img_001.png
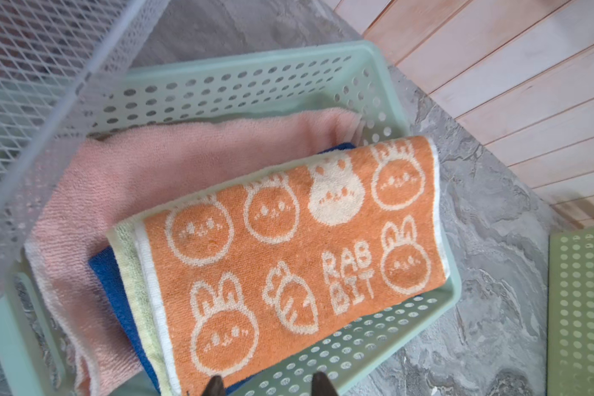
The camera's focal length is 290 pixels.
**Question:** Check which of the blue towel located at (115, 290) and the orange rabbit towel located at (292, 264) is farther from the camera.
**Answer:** The orange rabbit towel

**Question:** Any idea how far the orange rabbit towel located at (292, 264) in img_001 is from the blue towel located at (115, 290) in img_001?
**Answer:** 13.1 centimeters

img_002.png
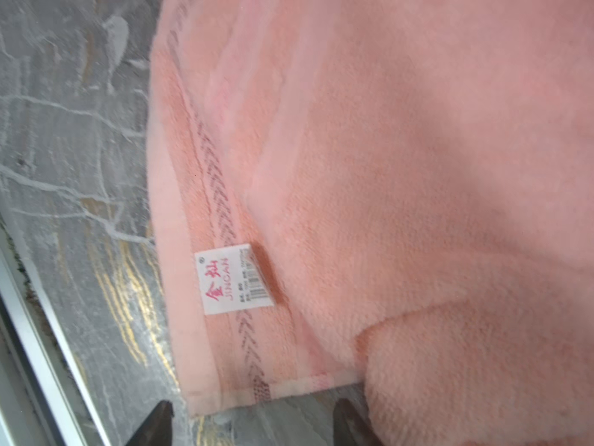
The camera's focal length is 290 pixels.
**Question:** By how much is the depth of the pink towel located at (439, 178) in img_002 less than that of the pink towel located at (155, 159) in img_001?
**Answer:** 12.5 centimeters

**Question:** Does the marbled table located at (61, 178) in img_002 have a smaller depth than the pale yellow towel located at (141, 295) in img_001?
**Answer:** Yes

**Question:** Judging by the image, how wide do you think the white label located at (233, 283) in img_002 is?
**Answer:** 3.0 centimeters

